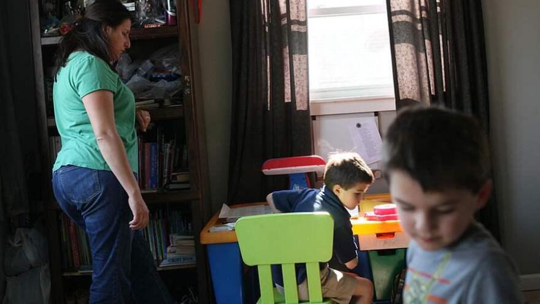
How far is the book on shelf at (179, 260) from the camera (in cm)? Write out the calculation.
Opposite edges: (160, 262), (195, 259)
Actual size ≈ 14.7 cm
Apparent size = √((195 - 160)² + (262 - 259)²) = 35 px
Focal length ≈ 620 px
Distance = focal length · actual size / apparent size = 620 · 14.7 / 35 = 260.4 cm
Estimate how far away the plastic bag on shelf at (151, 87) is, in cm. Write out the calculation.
Opposite edges: (126, 83), (182, 88)
Actual size ≈ 23.6 cm
Apparent size = √((182 - 126)² + (88 - 83)²) = 56 px
Distance = focal length · actual size / apparent size = 620 · 23.6 / 56 = 261.3 cm
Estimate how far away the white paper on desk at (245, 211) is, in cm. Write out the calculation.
Opposite edges: (219, 213), (272, 213)
Actual size ≈ 22.1 cm
Apparent size = 272 - 219 = 53 px
Distance = focal length · actual size / apparent size = 620 · 22.1 / 53 = 258.5 cm
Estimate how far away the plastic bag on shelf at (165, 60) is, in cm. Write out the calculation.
Opposite edges: (149, 58), (181, 58)
Actual size ≈ 13.6 cm
Apparent size = 181 - 149 = 32 px
Distance = focal length · actual size / apparent size = 620 · 13.6 / 32 = 263.5 cm
